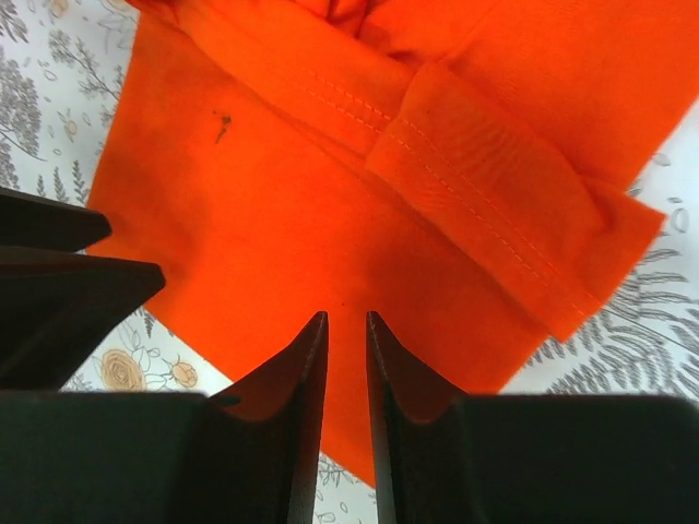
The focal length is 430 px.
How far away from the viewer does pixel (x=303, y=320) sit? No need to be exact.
The camera sees pixel (x=303, y=320) at a depth of 0.19 m.
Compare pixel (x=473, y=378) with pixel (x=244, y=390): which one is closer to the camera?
Between pixel (x=473, y=378) and pixel (x=244, y=390), the one that comes first in depth is pixel (x=244, y=390).
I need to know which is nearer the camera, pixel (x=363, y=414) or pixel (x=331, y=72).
Of pixel (x=363, y=414) and pixel (x=331, y=72), the shallower in depth is pixel (x=331, y=72).
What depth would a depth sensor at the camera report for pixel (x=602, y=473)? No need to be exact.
The distance from the camera to pixel (x=602, y=473) is 0.03 m.
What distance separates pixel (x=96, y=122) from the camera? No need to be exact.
The estimated depth of pixel (x=96, y=122) from the camera is 0.24 m.
